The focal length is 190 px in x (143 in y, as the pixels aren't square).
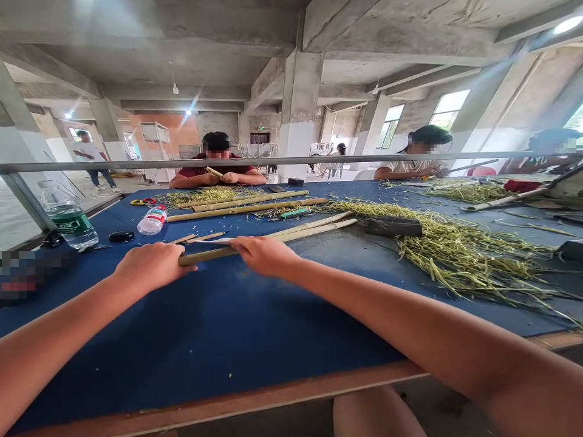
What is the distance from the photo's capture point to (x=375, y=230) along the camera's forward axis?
0.631 metres

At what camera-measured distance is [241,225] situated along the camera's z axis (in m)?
0.604

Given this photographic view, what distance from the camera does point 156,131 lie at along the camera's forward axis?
3962mm

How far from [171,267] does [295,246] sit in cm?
30.6

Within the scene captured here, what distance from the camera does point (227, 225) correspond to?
0.594 m

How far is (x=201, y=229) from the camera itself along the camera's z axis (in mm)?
545

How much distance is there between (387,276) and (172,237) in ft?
1.714

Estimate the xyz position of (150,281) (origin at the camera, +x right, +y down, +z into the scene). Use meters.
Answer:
(-0.204, 0.124, 0.239)

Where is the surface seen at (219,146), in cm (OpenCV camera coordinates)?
(-45.7, -61.6, 114.1)

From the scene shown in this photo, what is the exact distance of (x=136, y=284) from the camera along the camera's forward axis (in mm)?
222

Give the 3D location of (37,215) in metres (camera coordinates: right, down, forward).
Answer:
(-0.844, -0.014, 0.450)

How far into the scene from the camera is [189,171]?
1195 millimetres

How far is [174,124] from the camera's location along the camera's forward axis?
634.6 cm

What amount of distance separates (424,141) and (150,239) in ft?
6.590

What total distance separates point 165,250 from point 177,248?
0.022 m

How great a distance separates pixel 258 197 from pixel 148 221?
488mm

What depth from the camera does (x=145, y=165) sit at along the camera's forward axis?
86.3cm
